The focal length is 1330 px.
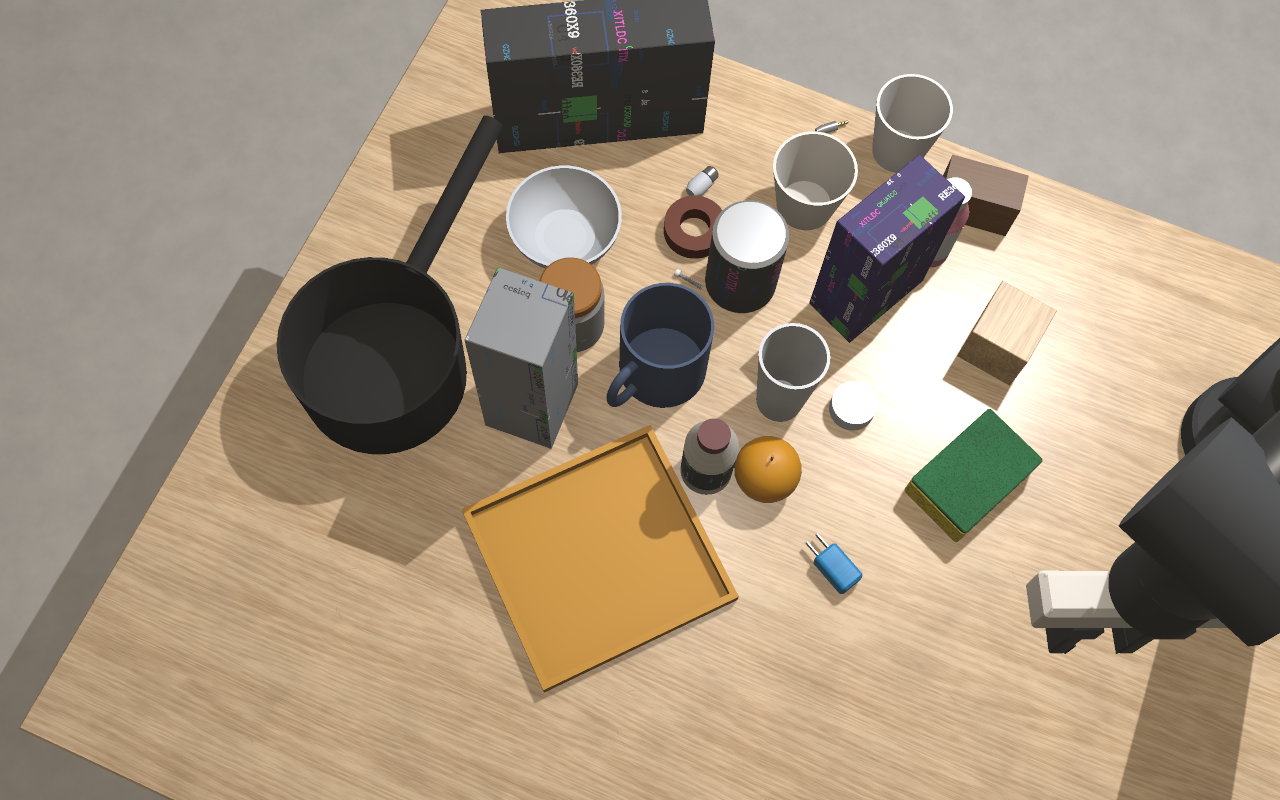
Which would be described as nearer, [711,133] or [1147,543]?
[1147,543]

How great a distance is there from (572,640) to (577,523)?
113 mm

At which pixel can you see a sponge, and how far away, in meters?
[972, 475], 1.265 meters

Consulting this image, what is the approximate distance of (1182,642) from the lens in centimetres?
125.1

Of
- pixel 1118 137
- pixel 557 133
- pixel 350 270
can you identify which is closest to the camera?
pixel 350 270

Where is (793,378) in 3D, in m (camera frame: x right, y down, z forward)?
(0.153, -0.021, 1.320)

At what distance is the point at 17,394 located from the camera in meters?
2.027

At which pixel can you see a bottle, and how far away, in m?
(709, 456), 1.212 m

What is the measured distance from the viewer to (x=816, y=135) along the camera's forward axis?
1.355m

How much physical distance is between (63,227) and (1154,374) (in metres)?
1.666

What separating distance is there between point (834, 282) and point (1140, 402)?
340mm

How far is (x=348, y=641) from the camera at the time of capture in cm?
123.2

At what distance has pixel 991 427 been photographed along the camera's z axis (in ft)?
4.209

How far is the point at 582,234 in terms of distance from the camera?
1.386 metres

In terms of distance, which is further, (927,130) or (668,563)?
(927,130)

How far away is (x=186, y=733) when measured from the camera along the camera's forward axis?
3.932ft

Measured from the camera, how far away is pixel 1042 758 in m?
1.210

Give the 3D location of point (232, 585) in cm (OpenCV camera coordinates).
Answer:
(-38.3, 17.5, 124.8)

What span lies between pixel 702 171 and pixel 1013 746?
2.139 feet
